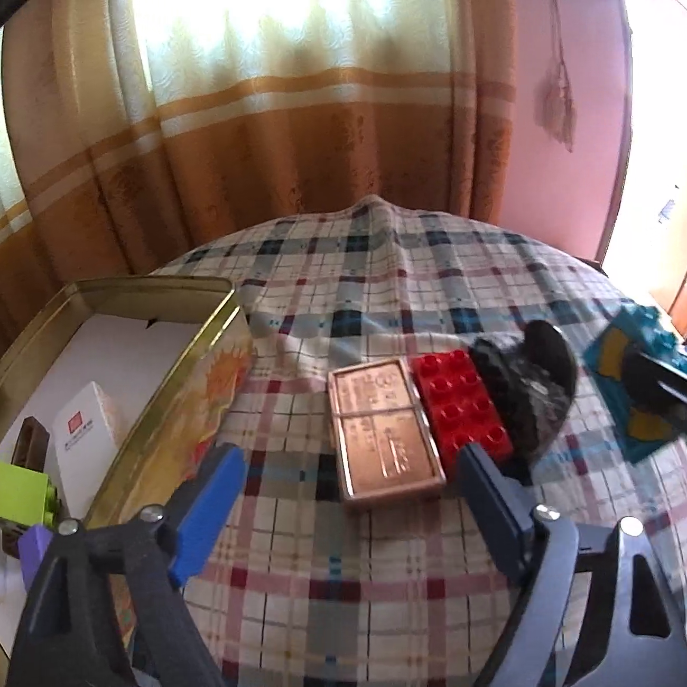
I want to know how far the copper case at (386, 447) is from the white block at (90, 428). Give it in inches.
About 5.7 in.
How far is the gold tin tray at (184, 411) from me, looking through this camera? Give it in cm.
About 12.9 cm.
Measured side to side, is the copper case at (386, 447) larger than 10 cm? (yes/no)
No.
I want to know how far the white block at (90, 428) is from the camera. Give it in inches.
About 4.8 in.
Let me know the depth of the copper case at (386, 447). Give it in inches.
About 5.2 in.
